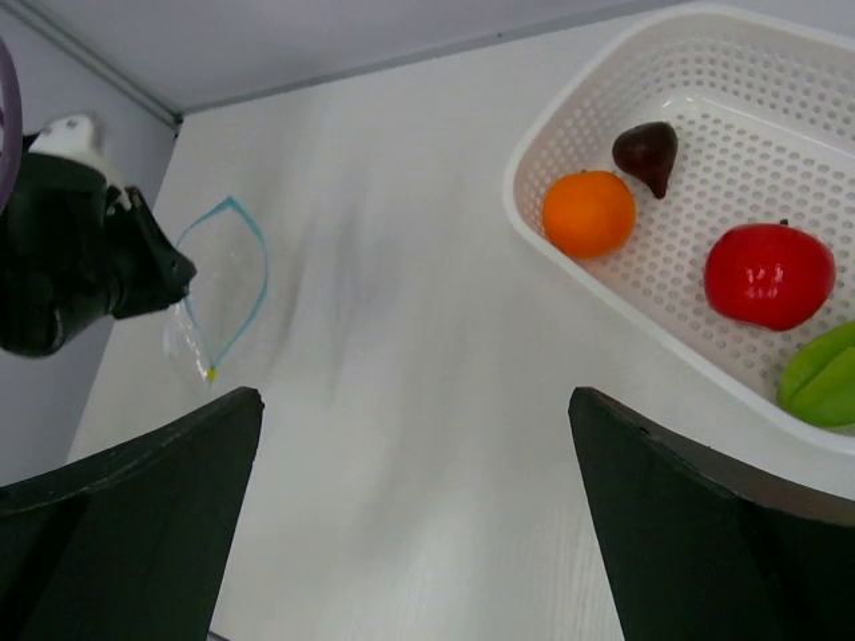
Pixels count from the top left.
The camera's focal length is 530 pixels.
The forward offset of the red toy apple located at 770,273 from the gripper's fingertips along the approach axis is 168 millimeters.
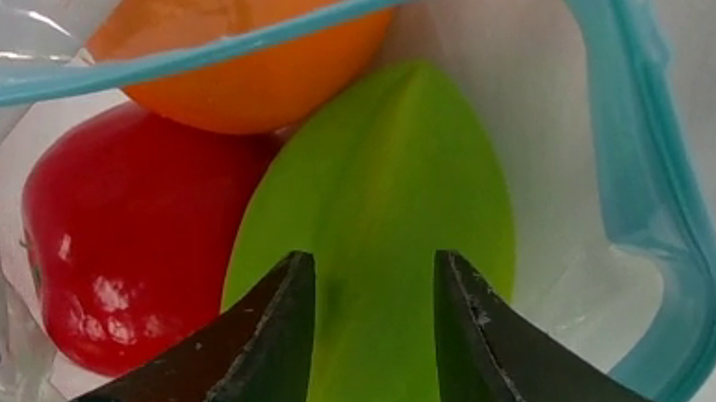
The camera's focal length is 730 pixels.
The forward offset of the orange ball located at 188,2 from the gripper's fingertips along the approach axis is 38 millimeters.
